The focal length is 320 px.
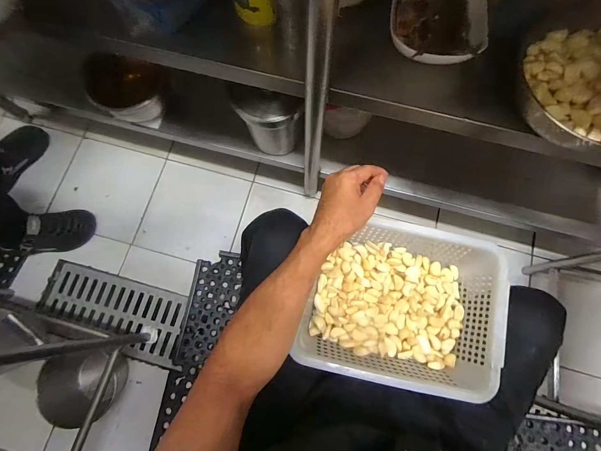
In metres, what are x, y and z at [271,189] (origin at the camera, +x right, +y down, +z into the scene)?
(-0.093, -0.117, 1.021)

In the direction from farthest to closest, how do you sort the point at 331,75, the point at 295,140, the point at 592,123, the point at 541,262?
the point at 541,262
the point at 295,140
the point at 331,75
the point at 592,123

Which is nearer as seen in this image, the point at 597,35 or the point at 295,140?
the point at 597,35

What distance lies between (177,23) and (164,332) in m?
0.775

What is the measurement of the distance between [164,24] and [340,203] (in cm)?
40.6

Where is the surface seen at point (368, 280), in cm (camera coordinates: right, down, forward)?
(11.8, 9.5, 54.8)

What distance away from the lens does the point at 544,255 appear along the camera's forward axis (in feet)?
3.106

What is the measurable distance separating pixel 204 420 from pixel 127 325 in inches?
26.34

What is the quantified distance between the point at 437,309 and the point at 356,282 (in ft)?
0.484

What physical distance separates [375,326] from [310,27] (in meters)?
0.445

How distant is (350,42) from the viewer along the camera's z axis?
568 millimetres

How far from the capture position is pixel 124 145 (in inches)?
46.13

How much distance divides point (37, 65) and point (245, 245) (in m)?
1.210

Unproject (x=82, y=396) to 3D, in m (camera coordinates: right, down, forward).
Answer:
(-0.573, 0.451, 0.834)

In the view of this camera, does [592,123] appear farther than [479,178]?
No

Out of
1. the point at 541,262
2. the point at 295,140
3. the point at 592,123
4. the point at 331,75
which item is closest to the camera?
the point at 592,123

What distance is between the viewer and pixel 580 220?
837mm

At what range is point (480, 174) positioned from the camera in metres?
0.975

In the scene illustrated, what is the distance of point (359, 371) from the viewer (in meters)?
0.460

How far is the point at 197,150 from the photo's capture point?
1.074 meters

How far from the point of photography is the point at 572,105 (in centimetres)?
44.6

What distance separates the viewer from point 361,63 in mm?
587

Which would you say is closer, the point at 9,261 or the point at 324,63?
the point at 324,63
